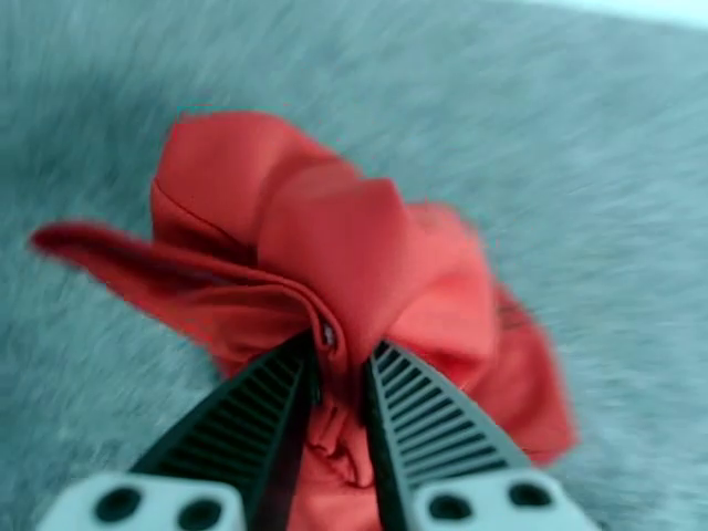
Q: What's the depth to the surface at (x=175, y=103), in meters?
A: Approximately 0.260 meters
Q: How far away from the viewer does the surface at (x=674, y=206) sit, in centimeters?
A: Approximately 28.1 centimeters
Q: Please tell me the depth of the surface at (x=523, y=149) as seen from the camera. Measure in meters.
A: Approximately 0.269 meters
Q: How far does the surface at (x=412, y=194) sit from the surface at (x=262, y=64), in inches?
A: Approximately 4.0 inches
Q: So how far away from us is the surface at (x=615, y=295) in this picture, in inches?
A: Approximately 10.7 inches
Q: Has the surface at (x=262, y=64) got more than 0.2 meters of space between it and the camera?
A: Yep
